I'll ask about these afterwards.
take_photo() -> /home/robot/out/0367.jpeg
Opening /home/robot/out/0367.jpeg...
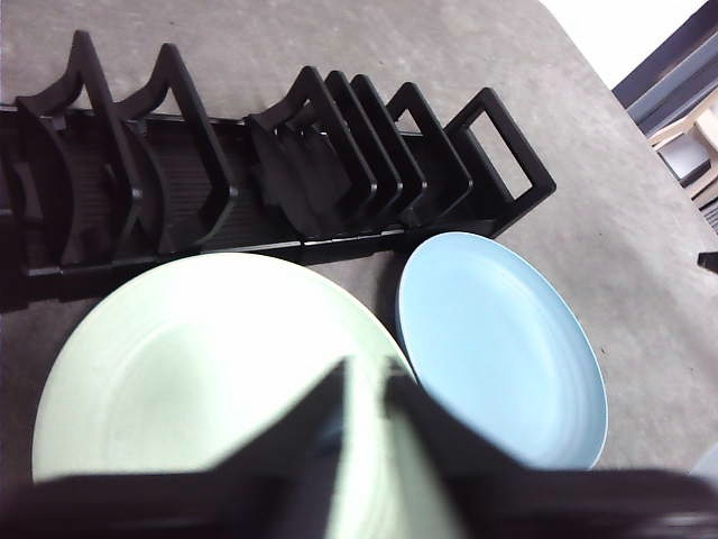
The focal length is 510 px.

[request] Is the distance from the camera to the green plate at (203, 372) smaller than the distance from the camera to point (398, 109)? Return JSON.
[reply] {"estimate": true}
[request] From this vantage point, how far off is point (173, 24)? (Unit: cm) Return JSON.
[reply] {"estimate_cm": 40.6}
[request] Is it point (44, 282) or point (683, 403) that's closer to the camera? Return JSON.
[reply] {"estimate": "point (44, 282)"}
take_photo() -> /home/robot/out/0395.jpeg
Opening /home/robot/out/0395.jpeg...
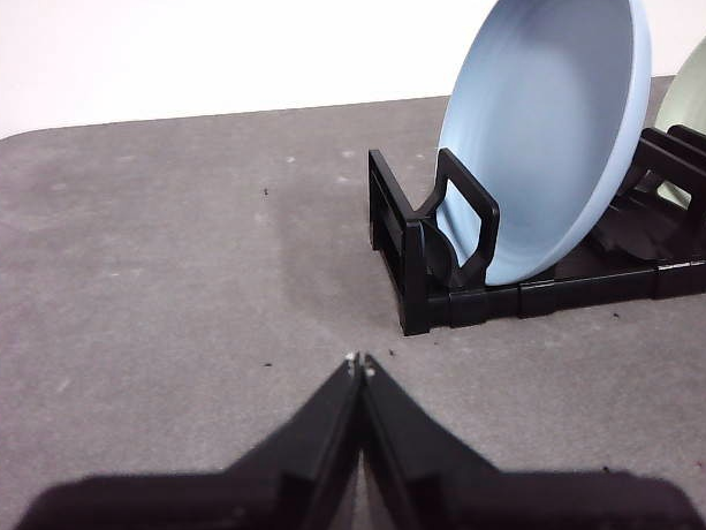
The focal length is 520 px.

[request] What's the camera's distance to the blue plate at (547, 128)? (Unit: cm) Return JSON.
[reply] {"estimate_cm": 32.8}
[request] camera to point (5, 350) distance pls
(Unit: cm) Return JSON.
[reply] {"estimate_cm": 32.1}
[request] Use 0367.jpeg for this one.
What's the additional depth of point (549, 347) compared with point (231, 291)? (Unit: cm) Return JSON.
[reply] {"estimate_cm": 14.2}
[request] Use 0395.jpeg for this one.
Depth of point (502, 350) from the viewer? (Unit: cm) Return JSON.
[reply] {"estimate_cm": 30.5}
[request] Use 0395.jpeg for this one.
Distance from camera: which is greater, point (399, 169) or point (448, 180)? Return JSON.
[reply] {"estimate": "point (399, 169)"}
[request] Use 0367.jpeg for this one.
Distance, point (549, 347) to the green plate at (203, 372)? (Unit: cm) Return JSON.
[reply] {"estimate_cm": 29.3}
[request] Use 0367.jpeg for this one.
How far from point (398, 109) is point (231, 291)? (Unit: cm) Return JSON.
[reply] {"estimate_cm": 21.2}
